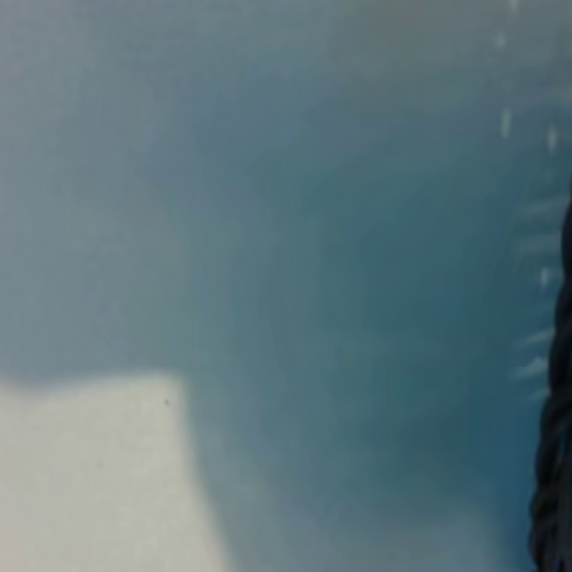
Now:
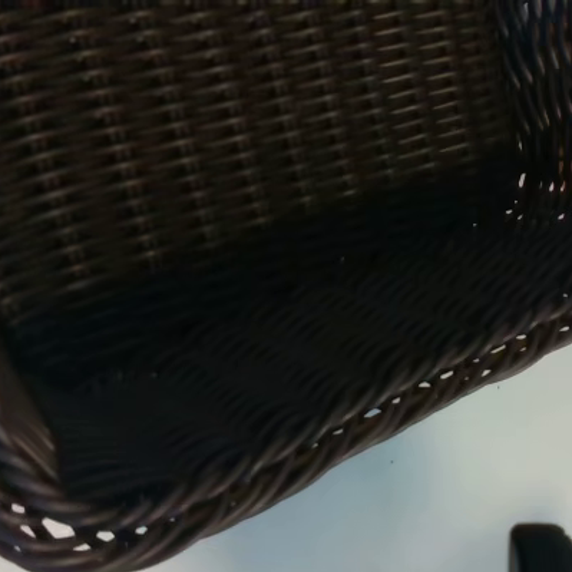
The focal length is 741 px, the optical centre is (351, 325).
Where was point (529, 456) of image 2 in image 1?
out of view
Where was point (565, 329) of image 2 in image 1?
out of view
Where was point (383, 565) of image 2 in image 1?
out of view
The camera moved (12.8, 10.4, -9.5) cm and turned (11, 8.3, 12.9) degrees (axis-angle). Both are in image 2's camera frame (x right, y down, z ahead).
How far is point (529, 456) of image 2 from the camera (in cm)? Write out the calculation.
In image 1: out of view, so can't triangulate
Estimated depth ≈ 29.9 cm
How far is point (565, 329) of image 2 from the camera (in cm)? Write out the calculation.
In image 1: out of view, so can't triangulate
Estimated depth ≈ 19.2 cm
